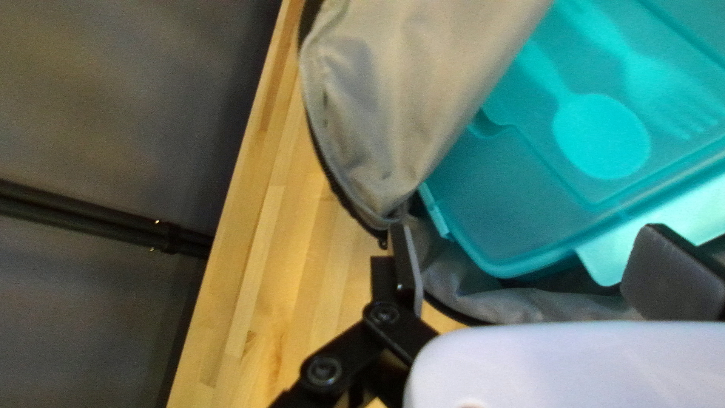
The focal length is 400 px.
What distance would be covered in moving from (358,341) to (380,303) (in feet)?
0.039

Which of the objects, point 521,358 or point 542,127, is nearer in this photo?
point 521,358

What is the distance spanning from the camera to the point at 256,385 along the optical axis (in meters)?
0.404

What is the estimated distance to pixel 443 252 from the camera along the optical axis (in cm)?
25.5

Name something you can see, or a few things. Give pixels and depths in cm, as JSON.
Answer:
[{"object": "fork", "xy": [671, 91], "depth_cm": 19.4}, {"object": "spoon", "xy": [600, 136], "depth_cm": 20.4}]

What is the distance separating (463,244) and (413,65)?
0.339 feet

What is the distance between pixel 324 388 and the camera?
91mm

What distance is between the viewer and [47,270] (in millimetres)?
497

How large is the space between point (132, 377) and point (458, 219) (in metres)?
0.568

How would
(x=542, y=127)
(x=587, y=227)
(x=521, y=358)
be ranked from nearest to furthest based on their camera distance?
(x=521, y=358) → (x=587, y=227) → (x=542, y=127)

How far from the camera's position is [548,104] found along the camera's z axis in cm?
22.3

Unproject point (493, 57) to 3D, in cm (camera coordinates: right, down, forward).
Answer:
(6.0, -7.0, 17.9)

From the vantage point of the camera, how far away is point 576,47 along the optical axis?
225 millimetres

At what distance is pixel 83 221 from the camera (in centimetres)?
52.2

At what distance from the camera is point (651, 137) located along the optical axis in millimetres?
192

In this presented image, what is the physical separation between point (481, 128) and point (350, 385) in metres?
0.187

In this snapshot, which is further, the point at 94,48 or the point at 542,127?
the point at 94,48

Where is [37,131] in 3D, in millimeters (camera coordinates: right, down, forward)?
(-395, -99, 489)
